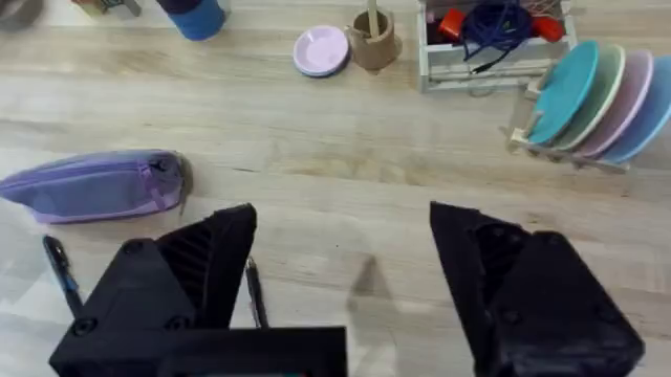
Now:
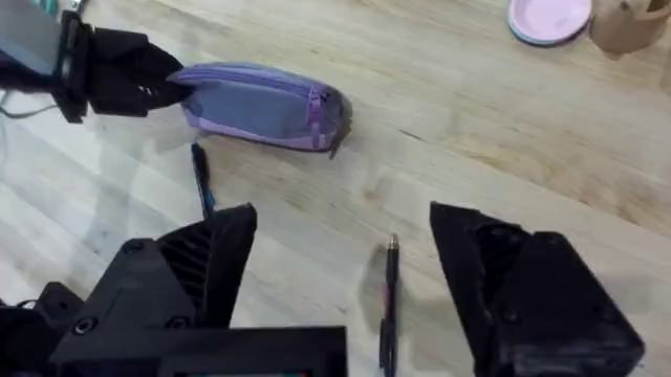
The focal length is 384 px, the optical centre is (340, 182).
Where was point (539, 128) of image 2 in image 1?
[338, 136]
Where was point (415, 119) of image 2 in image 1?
[245, 156]
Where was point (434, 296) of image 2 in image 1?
[294, 296]
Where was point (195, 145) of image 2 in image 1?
[47, 238]
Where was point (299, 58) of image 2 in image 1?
[135, 133]
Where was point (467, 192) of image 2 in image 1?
[298, 201]
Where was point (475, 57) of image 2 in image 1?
[279, 96]
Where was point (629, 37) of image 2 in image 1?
[375, 56]
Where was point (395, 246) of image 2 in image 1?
[253, 265]
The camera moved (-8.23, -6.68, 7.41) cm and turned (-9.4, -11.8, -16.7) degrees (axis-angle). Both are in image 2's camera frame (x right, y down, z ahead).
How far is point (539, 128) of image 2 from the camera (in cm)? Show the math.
In image 1: (338, 136)
Lens distortion: small
Corrected for the turn = (338, 136) rotated by (9.4, 11.8, 16.7) degrees = (442, 82)
Parallax in x = 442 - 539 = -97 px
Pixels from centre = 442 - 340 = 102 px
Depth = (focal length * move right - pixels from centre * move ahead) / parallax = (384 * (-8.23) - 102 * 7.41) / (-97) = (-3160.32 - 755.82) / (-97) = -3916.14 / (-97) = 40.4 cm
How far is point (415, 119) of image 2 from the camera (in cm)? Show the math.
In image 1: (245, 156)
Lens distortion: small
Corrected for the turn = (245, 156) rotated by (9.4, 11.8, 16.7) degrees = (344, 79)
Parallax in x = 344 - 415 = -71 px
Pixels from centre = 344 - 340 = 4 px
Depth = (focal length * move right - pixels from centre * move ahead) / parallax = (384 * (-8.23) - 4 * 7.41) / (-71) = (-3160.32 - 29.64) / (-71) = -3189.96 / (-71) = 44.9 cm
